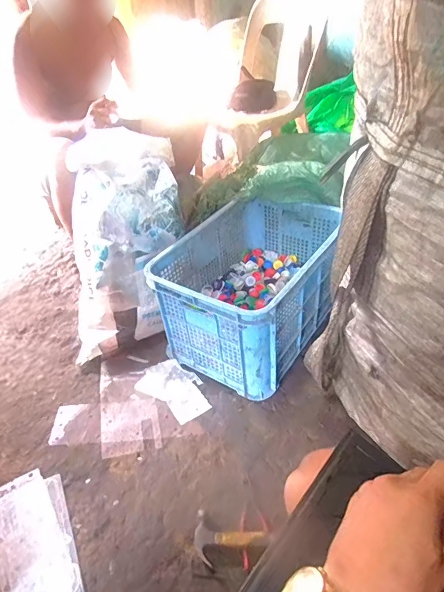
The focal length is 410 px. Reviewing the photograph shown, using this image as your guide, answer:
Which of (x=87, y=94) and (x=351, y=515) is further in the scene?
(x=87, y=94)

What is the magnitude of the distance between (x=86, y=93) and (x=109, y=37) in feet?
0.62

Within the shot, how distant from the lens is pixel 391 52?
0.56 meters

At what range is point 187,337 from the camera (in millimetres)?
1061

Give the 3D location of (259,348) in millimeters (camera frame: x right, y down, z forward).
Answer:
(85, 120, 930)

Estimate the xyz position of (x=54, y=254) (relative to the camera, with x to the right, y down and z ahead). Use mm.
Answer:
(-679, -170, 1646)

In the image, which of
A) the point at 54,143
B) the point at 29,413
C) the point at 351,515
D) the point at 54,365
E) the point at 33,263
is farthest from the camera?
the point at 54,143

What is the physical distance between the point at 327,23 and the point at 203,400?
2.21 metres

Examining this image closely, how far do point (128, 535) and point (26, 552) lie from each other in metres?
0.20

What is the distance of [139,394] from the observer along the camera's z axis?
1083 mm

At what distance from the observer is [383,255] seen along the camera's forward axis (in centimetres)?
67.5

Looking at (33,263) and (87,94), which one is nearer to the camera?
(87,94)

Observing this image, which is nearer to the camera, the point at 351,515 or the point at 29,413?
the point at 351,515

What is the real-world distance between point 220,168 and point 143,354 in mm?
1058

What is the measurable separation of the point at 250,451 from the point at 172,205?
0.73 meters

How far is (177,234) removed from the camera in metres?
1.20

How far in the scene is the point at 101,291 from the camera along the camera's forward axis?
112.4 cm

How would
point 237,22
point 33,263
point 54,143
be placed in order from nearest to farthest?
1. point 33,263
2. point 54,143
3. point 237,22

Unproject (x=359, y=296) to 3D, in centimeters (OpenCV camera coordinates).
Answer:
(26.7, 0.1, 78.7)

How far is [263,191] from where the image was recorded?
1201mm

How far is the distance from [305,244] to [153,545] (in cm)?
91.0

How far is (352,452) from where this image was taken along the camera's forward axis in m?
0.41

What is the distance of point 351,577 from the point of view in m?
0.28
